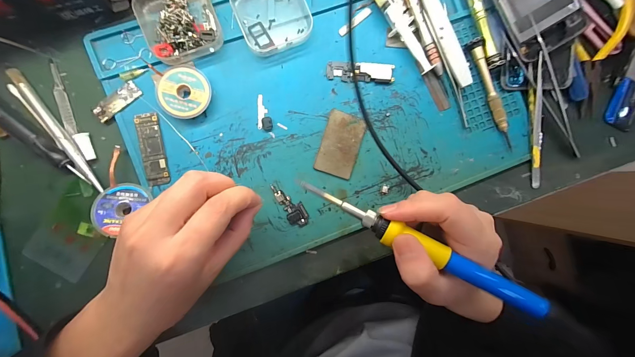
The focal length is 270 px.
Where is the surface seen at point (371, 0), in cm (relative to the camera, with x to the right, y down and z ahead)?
(5.2, -17.2, 25.8)

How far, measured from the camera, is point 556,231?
0.890 metres

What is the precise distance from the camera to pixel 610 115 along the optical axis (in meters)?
0.288

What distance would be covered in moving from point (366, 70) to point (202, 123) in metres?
0.162

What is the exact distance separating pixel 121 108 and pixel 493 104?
0.352m

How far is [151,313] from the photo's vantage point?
18.0 cm

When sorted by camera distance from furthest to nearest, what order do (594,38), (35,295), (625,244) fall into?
(625,244) > (594,38) > (35,295)

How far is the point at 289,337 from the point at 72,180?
0.376 meters

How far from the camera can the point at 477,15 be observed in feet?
0.851

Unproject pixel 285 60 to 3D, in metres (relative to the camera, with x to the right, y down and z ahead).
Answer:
(-0.030, -0.113, 0.255)

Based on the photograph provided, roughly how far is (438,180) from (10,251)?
0.394 m

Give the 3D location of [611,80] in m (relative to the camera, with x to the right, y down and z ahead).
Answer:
(0.306, -0.102, 0.278)

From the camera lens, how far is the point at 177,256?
16.1 cm

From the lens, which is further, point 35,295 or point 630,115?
point 630,115

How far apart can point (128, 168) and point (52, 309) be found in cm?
14.0

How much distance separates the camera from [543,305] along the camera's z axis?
16.8 cm

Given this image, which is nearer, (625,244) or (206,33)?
(206,33)

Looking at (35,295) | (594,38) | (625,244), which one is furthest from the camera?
(625,244)

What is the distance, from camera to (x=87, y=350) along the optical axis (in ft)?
0.604

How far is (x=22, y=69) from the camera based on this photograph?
231 millimetres

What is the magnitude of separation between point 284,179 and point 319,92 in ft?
0.298

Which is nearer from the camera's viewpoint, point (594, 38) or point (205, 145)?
point (205, 145)

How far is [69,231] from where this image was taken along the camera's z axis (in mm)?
239
